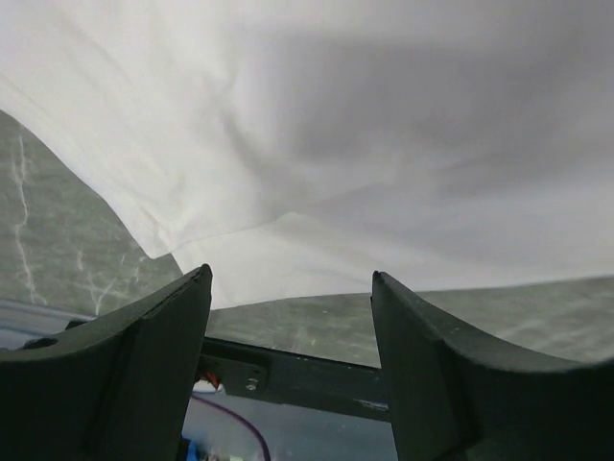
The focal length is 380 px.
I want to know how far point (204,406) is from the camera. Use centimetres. Roughly 50.0 cm
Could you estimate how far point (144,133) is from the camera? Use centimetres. Roughly 18.1 cm
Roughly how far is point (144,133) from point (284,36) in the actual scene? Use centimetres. Roughly 8.6 cm
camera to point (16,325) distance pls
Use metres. Roughly 0.396 m
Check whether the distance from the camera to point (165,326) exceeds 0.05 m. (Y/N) Y
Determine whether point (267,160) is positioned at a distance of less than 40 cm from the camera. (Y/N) Y
